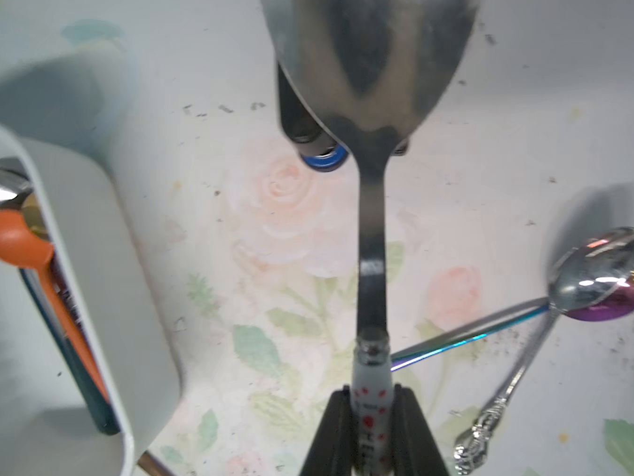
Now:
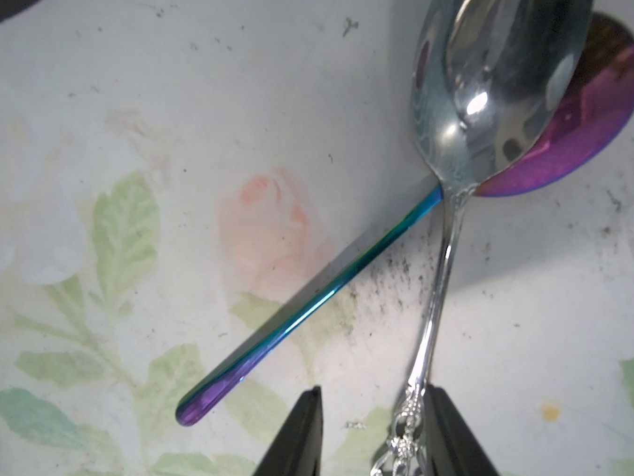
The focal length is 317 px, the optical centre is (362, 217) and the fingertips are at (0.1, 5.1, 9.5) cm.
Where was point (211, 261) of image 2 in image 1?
[418, 297]
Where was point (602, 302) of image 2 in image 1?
[603, 385]
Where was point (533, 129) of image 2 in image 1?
[600, 298]
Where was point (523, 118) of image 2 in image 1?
[600, 294]
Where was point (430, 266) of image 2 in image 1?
[528, 339]
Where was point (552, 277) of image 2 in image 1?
[584, 365]
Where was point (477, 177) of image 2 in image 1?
[575, 309]
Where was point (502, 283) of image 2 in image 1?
[560, 360]
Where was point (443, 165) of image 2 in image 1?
[558, 299]
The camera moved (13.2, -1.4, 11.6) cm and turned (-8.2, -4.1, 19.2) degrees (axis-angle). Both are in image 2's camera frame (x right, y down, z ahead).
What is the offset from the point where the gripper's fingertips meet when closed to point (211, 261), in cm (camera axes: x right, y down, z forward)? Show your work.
In image 1: (418, 297)
Lens distortion: small
With the camera's turn undone = (418, 297) rotated by (8.2, 4.1, -19.2) degrees = (456, 226)
Disparity in x = 456 - 211 = 245 px
Pixels from centre = 456 - 362 = 94 px
Depth = (focal length × move right - pixels from centre × move ahead) / disparity = (317 × 13.2 - 94 × 11.6) / 245 = (4184.4 - 1090.4) / 245 = 3094 / 245 = 12.6 cm
Right of the camera = (x - centre x) × depth / focal length = (211 - 362) × 12.6 / 317 = -6.0 cm
Down from the camera = (y - centre y) × depth / focal length = (261 - 217) × 12.6 / 317 = 1.7 cm
Offset = (right, down, depth) - fingertips = (-6.0, 1.7, 12.6) - (0.1, 5.1, 9.5) = (-6.1, -3.4, 3.1) cm
Is that point where the fingertips would close? no
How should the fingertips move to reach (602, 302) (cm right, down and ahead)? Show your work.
In image 1: (603, 385)
Lens distortion: small
With the camera's turn undone = (603, 385) rotated by (8.2, 4.1, -19.2) degrees = (664, 249)
Disparity in x = 664 - 602 = 62 px
Pixels from centre = 664 - 362 = 302 px
Depth = (focal length × move right - pixels from centre × move ahead) / disparity = (317 × 13.2 - 302 × 11.6) / 62 = (4184.4 - 3503.2) / 62 = 681.2 / 62 = 11.0 cm
Right of the camera ≈ 8.4 cm
Down from the camera ≈ 2.7 cm
Offset = (right, down, depth) - fingertips = (8.4, 2.7, 11.0) - (0.1, 5.1, 9.5) = (8.3, -2.4, 1.5) cm
Is that point where the fingertips would close? no
